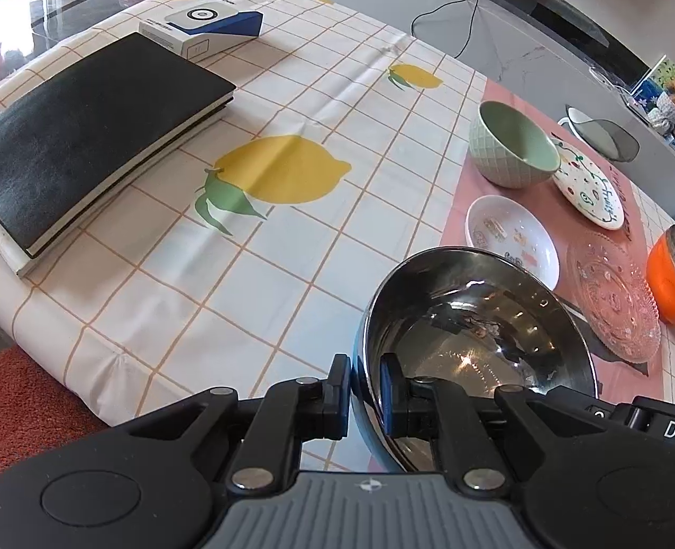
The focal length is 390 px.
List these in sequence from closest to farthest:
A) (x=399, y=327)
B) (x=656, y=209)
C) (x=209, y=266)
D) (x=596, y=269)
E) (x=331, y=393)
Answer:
(x=331, y=393) → (x=399, y=327) → (x=209, y=266) → (x=596, y=269) → (x=656, y=209)

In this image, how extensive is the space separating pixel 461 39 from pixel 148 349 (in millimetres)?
1515

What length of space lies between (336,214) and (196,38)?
0.225 metres

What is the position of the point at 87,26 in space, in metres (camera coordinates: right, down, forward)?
(-0.920, -0.869, 0.990)

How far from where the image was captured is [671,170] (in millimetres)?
1185

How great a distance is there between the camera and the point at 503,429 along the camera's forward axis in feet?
0.276

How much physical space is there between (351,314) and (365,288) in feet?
0.072

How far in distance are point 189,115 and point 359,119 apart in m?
0.160

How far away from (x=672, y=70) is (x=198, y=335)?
6.320ft

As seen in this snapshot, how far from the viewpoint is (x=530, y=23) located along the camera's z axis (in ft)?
4.078

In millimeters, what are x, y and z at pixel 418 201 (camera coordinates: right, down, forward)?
(65, -59, 312)

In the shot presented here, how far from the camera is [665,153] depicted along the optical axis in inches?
45.52

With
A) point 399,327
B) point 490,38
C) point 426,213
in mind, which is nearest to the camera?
point 399,327

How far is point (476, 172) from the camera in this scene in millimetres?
360

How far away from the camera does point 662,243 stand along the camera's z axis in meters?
0.326

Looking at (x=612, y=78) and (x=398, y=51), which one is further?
(x=612, y=78)

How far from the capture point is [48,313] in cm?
18.3

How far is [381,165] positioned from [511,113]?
165mm

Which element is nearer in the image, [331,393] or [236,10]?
[331,393]

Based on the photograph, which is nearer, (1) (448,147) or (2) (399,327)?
(2) (399,327)

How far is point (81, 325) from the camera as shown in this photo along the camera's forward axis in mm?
186

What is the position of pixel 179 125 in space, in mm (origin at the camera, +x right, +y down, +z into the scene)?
(-115, -105, 254)

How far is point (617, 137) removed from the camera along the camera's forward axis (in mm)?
1001
